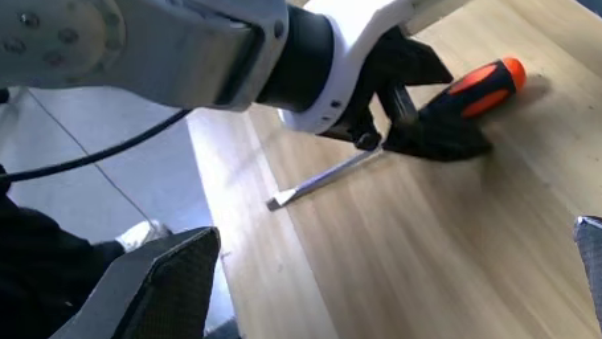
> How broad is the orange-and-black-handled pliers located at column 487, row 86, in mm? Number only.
26
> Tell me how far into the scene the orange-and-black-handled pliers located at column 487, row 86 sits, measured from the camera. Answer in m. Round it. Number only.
0.31
